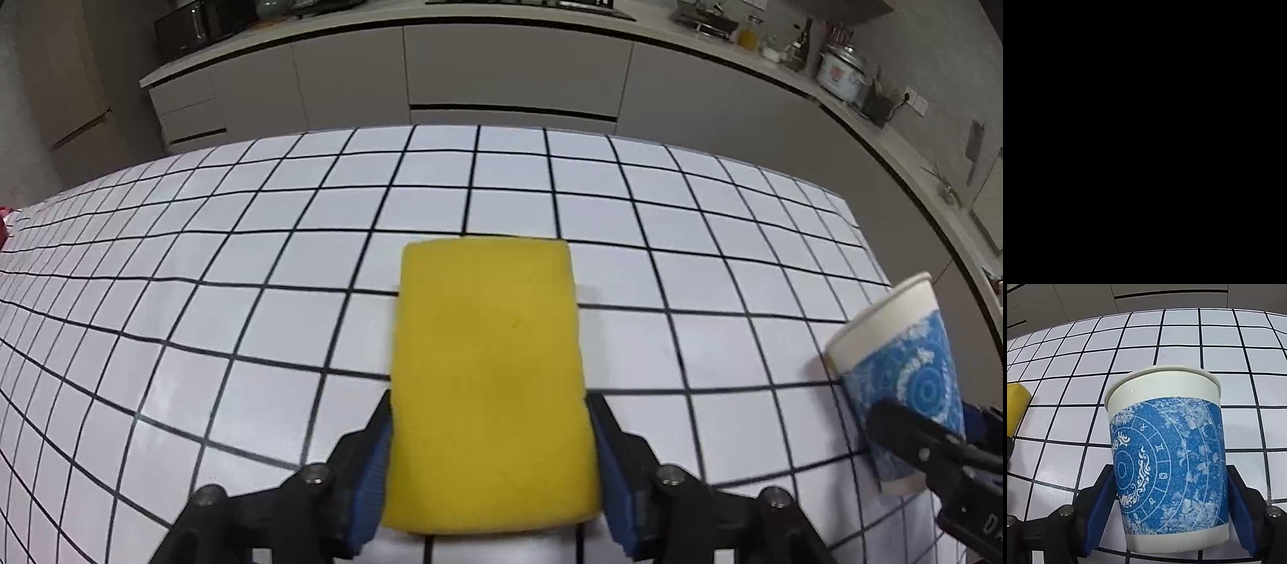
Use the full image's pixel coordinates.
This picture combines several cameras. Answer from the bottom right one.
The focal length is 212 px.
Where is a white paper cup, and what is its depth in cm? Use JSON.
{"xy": [1166, 463], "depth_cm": 8.5}
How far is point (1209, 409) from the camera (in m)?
0.10
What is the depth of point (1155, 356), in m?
0.21
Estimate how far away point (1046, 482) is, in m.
0.15
